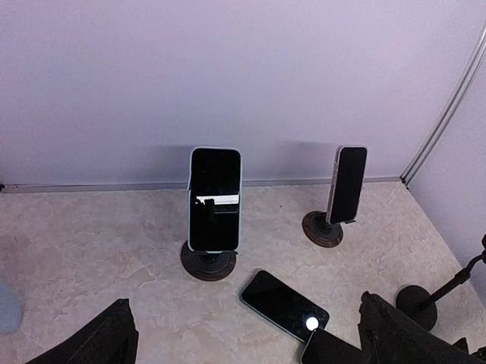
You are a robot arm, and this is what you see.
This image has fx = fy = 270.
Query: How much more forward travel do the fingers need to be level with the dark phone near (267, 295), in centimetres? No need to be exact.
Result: 22 cm ahead.
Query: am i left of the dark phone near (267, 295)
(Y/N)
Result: Y.
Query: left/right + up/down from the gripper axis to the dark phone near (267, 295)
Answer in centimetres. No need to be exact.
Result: Go 4 cm to the right and 25 cm down.
